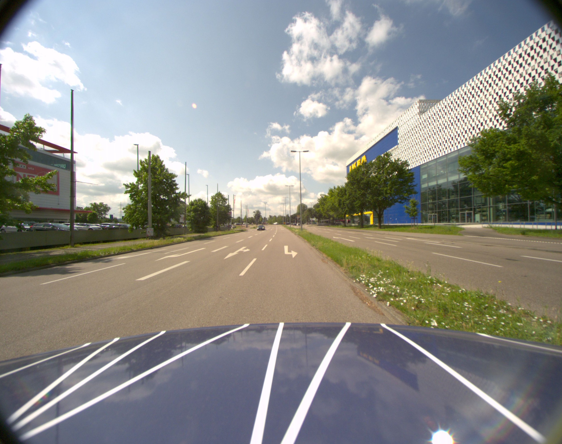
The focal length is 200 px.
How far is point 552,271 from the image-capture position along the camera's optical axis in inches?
256

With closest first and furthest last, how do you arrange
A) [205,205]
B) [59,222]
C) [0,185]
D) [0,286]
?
[0,286] < [0,185] < [205,205] < [59,222]

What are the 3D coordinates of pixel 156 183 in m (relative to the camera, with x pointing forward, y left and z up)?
(24.68, 15.73, 5.14)

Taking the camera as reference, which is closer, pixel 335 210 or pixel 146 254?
pixel 146 254

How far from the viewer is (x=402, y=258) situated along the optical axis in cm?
848

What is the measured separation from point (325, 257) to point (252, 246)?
24.5ft

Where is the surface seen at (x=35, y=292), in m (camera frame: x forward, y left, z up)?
(5.47, 6.84, -1.89)

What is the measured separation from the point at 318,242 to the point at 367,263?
823cm

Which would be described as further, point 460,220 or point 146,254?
point 460,220

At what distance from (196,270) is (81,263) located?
6601 mm

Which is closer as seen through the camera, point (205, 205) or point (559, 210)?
point (559, 210)

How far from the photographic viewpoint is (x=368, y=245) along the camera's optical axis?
13.2 m

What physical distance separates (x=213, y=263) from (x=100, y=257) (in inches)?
274

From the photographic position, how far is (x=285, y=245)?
14924 millimetres

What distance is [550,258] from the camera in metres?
9.09

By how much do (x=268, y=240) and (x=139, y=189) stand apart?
18.3 meters

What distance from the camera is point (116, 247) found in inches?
589

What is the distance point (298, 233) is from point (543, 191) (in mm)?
23345

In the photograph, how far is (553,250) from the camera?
10814mm

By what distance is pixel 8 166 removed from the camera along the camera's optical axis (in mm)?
10628

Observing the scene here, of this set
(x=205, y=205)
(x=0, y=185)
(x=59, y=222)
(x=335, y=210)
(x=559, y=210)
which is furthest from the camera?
(x=59, y=222)

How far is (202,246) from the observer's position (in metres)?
16.3

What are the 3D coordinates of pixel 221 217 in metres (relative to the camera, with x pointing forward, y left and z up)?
(49.43, 15.11, 1.57)
